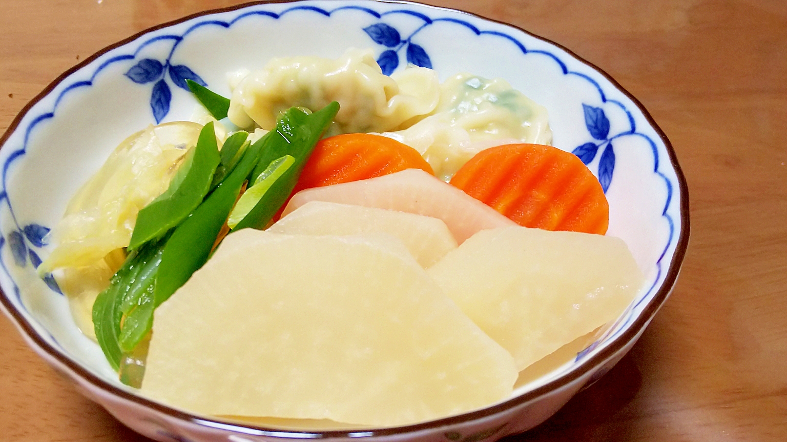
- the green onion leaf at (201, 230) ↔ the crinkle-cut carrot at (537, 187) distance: 8.2 centimetres
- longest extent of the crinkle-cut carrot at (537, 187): 3.7 centimetres
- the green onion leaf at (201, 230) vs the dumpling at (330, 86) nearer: the green onion leaf
